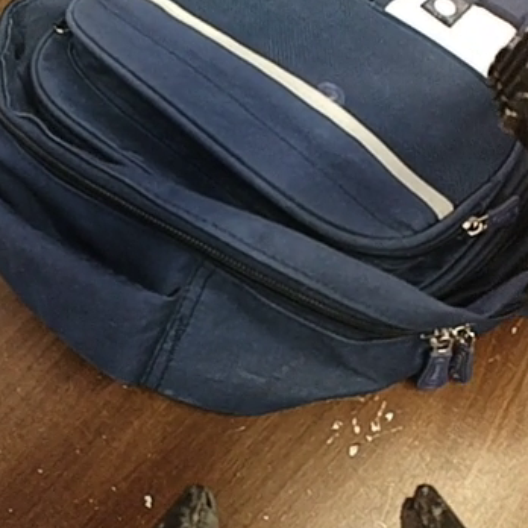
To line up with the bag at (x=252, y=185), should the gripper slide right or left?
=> left
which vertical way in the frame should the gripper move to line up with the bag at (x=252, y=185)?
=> up
